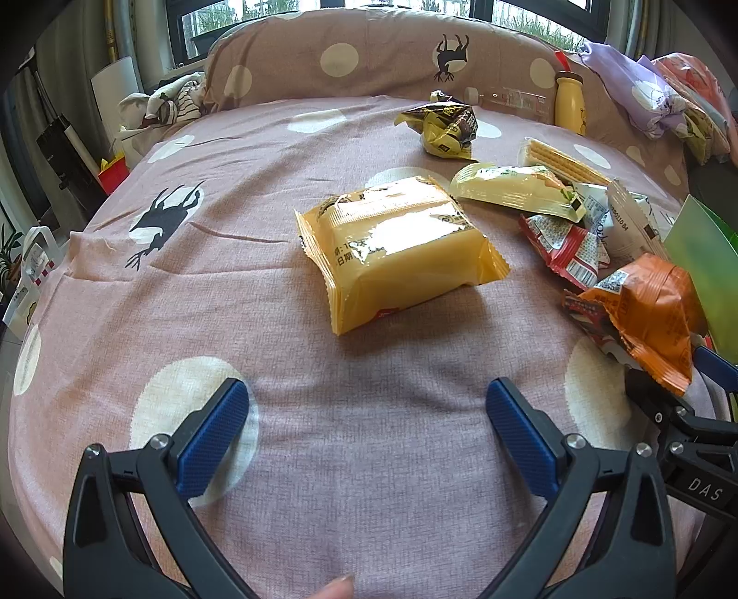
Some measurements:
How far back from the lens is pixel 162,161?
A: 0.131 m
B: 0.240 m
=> B
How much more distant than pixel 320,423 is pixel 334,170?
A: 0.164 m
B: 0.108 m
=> B
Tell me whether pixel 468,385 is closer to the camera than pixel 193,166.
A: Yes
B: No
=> A
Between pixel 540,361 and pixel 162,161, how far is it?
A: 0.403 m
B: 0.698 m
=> A
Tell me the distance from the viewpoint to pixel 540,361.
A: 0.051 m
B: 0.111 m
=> B
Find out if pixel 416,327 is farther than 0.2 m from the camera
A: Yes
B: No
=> B
